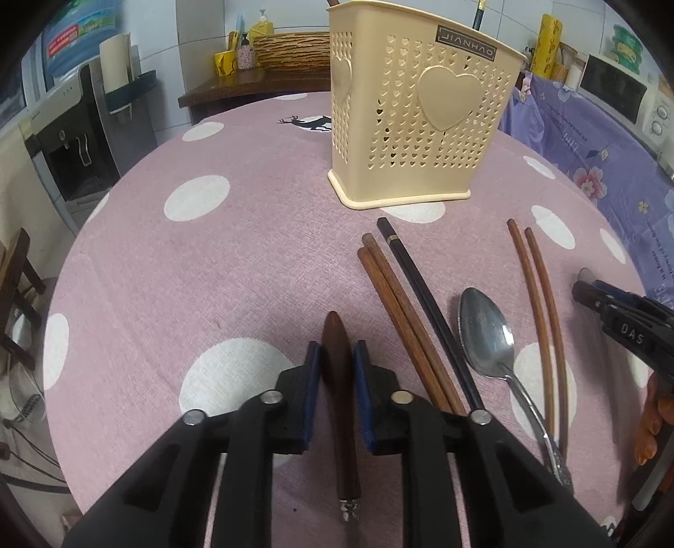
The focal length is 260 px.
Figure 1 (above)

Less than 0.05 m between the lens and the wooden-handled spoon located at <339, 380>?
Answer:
no
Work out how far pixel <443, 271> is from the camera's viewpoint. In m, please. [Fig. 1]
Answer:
Maybe 0.166 m.
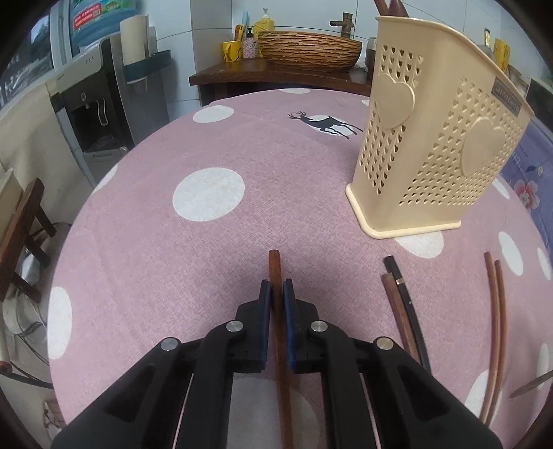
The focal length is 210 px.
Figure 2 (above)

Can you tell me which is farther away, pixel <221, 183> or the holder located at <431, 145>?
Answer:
Pixel <221, 183> is more distant.
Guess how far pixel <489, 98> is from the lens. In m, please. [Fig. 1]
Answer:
Roughly 0.129 m.
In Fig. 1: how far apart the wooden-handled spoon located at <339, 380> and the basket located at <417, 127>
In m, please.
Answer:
My estimate is 0.164 m.
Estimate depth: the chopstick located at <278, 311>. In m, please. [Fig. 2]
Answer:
Somewhere near 0.117 m.
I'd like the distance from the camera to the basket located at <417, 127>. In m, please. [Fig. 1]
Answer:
About 0.147 m from the camera.
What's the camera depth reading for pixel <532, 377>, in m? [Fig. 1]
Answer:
The camera is 0.121 m from pixel <532, 377>.
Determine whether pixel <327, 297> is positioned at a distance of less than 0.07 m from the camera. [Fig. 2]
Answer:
no
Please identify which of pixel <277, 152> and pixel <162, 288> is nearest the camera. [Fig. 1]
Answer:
The nearer one is pixel <162, 288>.
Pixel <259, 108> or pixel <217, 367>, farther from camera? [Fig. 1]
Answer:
Looks like pixel <259, 108>.
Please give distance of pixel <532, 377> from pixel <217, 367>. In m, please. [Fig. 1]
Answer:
The distance is about 0.188 m.
